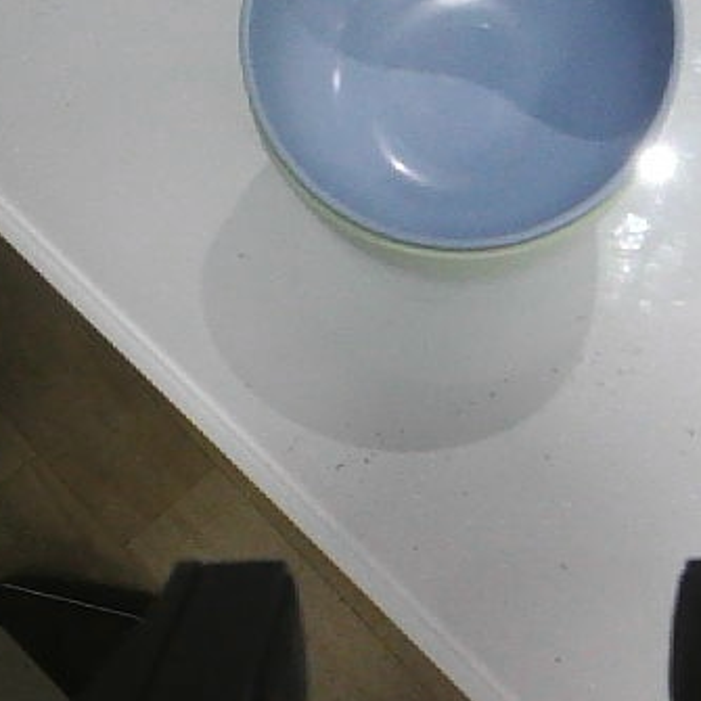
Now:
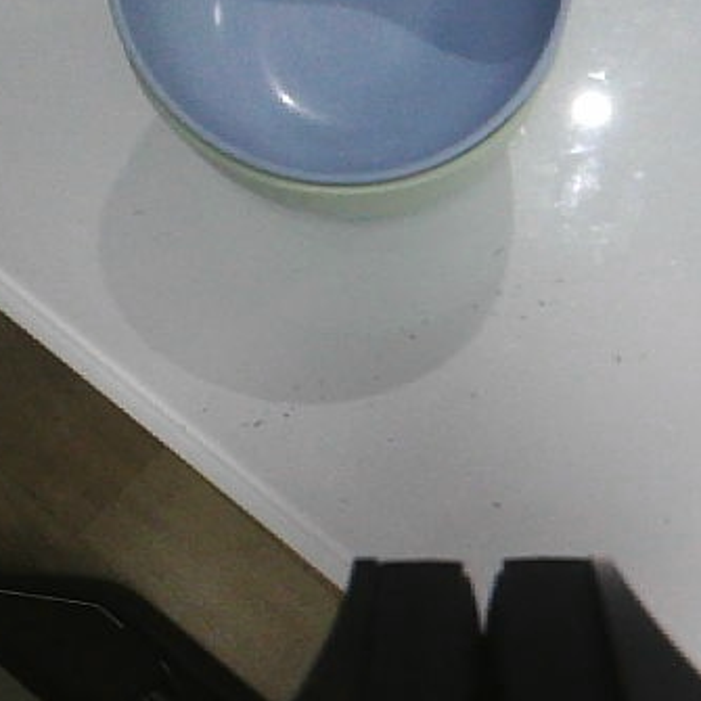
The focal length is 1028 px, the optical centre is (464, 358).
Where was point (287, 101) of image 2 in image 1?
[395, 163]
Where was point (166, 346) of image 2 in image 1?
[259, 384]
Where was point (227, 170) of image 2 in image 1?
[337, 226]
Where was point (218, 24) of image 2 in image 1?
[337, 86]
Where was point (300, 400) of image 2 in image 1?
[381, 448]
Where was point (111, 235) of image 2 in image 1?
[217, 275]
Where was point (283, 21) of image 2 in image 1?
[396, 87]
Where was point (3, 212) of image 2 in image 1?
[118, 245]
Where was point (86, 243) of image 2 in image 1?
[193, 281]
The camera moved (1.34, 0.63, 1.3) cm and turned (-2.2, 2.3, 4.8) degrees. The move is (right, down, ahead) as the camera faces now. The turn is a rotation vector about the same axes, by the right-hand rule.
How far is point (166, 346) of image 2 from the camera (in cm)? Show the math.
In image 1: (259, 384)
Lens distortion: small
Without the rotation = (259, 384) rotated by (2.2, -2.3, -4.8) degrees = (217, 364)
Parallax in x = 217 - 166 = 51 px
Pixels from centre = 217 - 464 = -247 px
Depth = (focal length * move right - pixels from centre * move ahead) / parallax = (1028 * 1.34 - (-247) * 1.3) / 51 = (1377.52 - (-321.1)) / 51 = 1698.62 / 51 = 33.3 cm
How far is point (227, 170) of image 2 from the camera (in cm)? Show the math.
In image 1: (337, 226)
Lens distortion: small
Without the rotation = (337, 226) rotated by (2.2, -2.3, -4.8) degrees = (282, 198)
Parallax in x = 282 - 227 = 55 px
Pixels from centre = 282 - 464 = -182 px
Depth = (focal length * move right - pixels from centre * move ahead) / parallax = (1028 * 1.34 - (-182) * 1.3) / 55 = (1377.52 - (-236.6)) / 55 = 1614.12 / 55 = 29.3 cm
